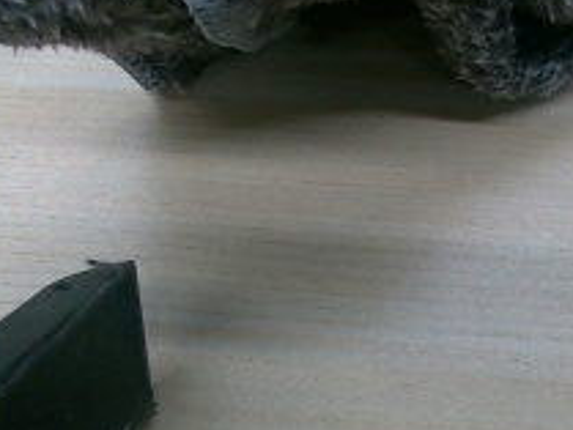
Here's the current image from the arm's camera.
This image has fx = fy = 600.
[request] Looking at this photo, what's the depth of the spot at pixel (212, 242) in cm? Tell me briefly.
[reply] Around 11.5 centimeters.
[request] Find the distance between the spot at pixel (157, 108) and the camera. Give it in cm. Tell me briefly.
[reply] About 13.3 centimeters.
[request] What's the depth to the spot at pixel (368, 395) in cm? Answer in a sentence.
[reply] It's 9.7 centimeters away.
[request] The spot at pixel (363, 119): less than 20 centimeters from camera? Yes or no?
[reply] Yes.
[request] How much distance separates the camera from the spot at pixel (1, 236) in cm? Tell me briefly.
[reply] Roughly 12.1 centimeters.
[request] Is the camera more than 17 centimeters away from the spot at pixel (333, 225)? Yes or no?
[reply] No.
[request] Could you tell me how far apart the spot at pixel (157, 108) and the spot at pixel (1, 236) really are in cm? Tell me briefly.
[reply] Straight line: 4.0 centimeters.
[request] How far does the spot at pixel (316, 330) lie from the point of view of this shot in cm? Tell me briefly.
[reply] 10.4 centimeters or so.
